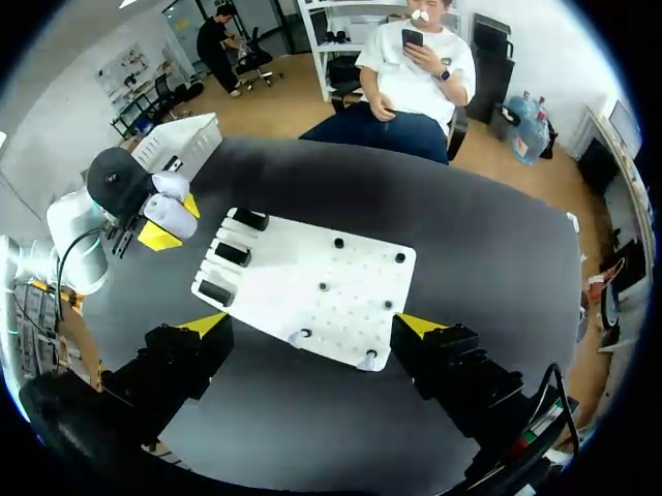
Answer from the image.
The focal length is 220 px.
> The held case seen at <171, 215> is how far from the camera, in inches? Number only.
5.3
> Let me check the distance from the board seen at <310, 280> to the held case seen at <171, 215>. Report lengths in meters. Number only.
0.184
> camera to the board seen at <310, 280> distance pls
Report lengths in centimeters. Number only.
27.3
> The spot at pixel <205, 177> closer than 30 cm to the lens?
no
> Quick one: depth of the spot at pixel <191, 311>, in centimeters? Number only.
29.2
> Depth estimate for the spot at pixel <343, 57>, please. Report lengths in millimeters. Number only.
1392
